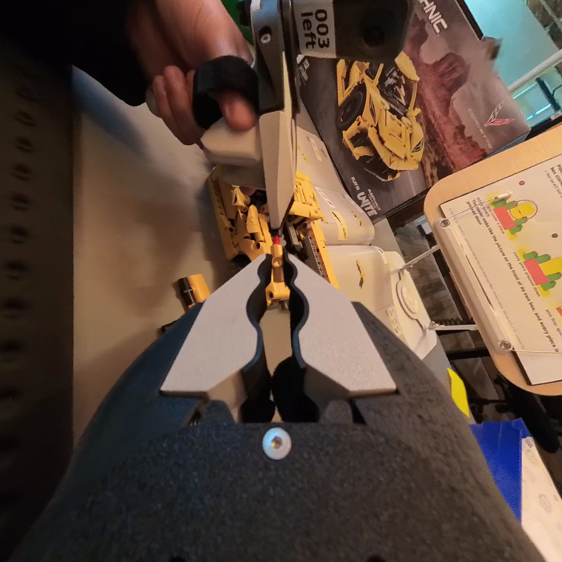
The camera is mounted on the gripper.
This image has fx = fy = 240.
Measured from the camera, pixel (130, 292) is 17.5 cm away.
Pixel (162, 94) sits 17.3 cm from the camera.
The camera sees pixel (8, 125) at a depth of 14.5 cm.
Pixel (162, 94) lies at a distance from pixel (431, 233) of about 397.3 cm.
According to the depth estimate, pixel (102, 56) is 17.9 cm from the camera.
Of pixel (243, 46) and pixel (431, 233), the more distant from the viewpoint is pixel (431, 233).
